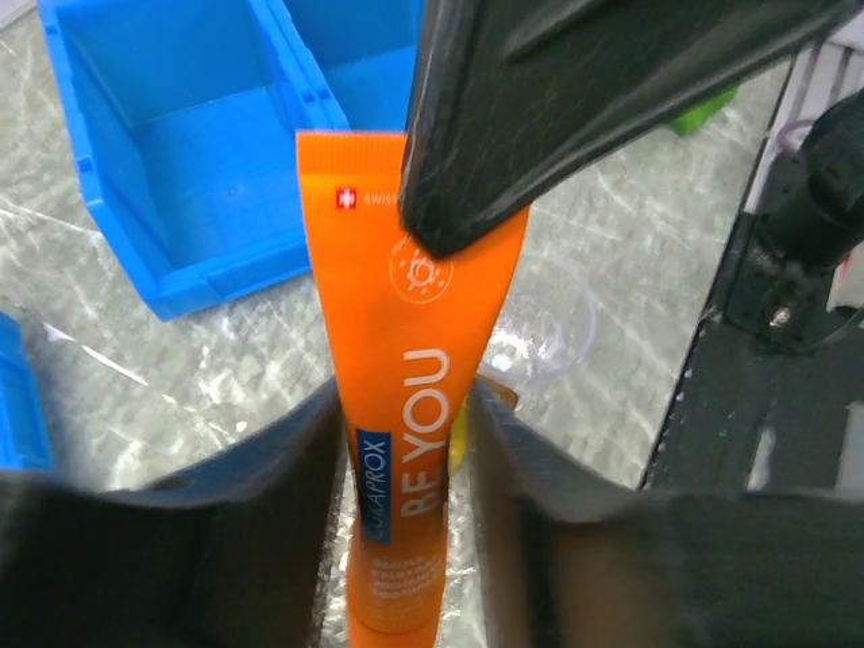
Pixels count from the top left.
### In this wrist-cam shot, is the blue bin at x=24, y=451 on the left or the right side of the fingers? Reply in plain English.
Going by the photo, left.

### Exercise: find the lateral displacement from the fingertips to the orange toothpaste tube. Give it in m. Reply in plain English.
It's 0.002 meters right.

